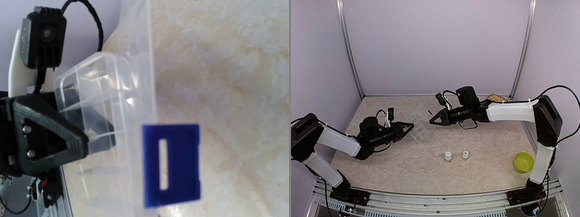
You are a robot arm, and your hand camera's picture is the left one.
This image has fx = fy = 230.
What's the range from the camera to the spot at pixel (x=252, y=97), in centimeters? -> 25.8
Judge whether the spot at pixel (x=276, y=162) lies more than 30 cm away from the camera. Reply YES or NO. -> NO.
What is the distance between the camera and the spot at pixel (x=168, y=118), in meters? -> 0.340
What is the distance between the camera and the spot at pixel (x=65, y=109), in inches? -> 7.2
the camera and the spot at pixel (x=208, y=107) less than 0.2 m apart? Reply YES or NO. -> NO.
